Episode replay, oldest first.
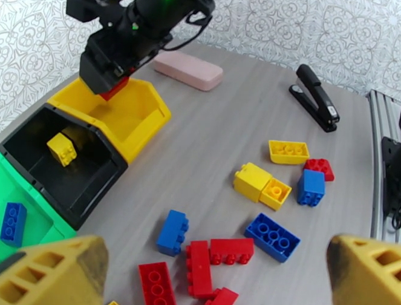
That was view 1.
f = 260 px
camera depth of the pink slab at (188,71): 508 millimeters
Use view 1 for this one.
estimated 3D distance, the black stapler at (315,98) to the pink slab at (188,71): 266 millimeters
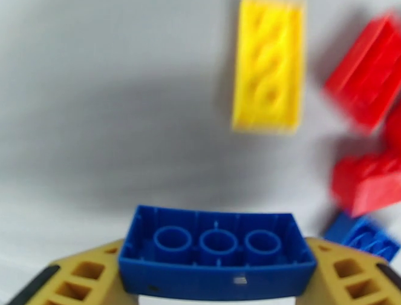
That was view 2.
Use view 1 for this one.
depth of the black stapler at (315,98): 453 millimeters
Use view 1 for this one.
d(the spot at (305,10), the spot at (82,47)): 602 millimeters
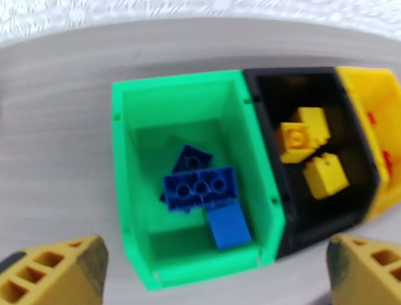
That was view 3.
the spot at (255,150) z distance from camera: 202 millimeters
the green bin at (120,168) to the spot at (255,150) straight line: 107 millimeters
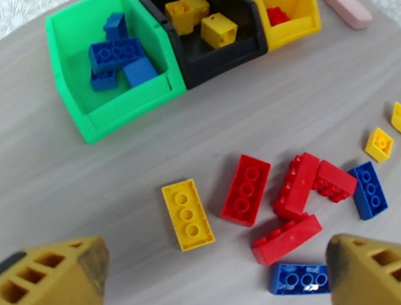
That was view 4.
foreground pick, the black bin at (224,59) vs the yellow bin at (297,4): The black bin
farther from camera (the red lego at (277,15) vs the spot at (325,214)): The red lego at (277,15)
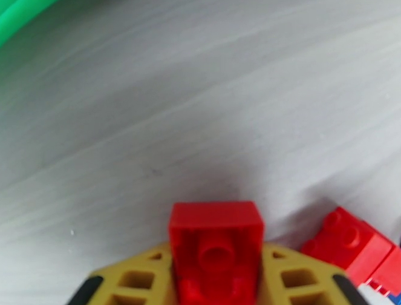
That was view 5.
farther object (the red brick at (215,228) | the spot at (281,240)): The spot at (281,240)
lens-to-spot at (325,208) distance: 106 millimeters
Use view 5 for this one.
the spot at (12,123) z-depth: 91 millimeters
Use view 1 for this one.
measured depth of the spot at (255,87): 528 millimeters
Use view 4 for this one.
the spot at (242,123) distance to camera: 284 millimeters
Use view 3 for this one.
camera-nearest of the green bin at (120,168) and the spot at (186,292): The green bin at (120,168)
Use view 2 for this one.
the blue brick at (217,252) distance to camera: 75 millimeters
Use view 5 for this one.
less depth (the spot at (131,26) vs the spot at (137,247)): The spot at (131,26)
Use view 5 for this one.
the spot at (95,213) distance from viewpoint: 101 millimeters
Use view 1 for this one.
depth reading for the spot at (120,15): 244 millimeters
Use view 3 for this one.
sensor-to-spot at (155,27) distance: 335 millimeters
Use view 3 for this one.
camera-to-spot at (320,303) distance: 230 millimeters
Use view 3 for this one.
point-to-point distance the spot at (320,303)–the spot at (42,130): 394 millimeters
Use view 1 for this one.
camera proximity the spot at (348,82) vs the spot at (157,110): The spot at (157,110)
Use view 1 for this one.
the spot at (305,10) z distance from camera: 536 millimeters
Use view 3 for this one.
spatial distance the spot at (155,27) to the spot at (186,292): 346 millimeters
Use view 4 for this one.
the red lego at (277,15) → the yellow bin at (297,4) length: 41 millimeters
